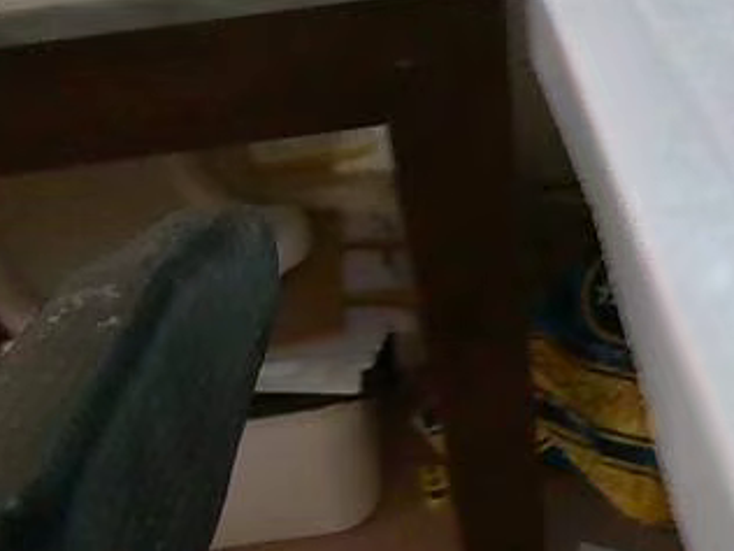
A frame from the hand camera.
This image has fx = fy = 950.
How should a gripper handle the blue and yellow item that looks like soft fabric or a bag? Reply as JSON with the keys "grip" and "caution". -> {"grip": "pinch a loose fold and lift slowly", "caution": "keep it from snagging on the dark frame beside it"}
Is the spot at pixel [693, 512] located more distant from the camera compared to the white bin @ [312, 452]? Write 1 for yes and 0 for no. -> 0
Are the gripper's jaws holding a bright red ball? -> No, there is no bright red ball in view.
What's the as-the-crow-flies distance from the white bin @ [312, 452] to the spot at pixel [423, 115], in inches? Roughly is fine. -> 21 in
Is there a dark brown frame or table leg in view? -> Yes, a dark brown one.
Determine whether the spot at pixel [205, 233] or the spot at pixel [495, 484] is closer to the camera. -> the spot at pixel [205, 233]
